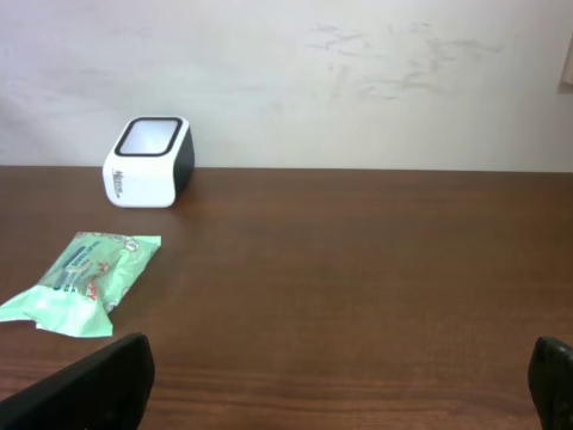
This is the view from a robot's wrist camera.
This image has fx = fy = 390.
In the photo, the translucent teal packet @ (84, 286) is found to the left of the gripper.
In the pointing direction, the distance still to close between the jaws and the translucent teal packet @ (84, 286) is 0.186 metres.
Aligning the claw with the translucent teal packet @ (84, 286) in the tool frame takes 0.208 metres to the left and 0.112 metres down.
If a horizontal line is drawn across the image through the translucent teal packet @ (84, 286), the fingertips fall below it.
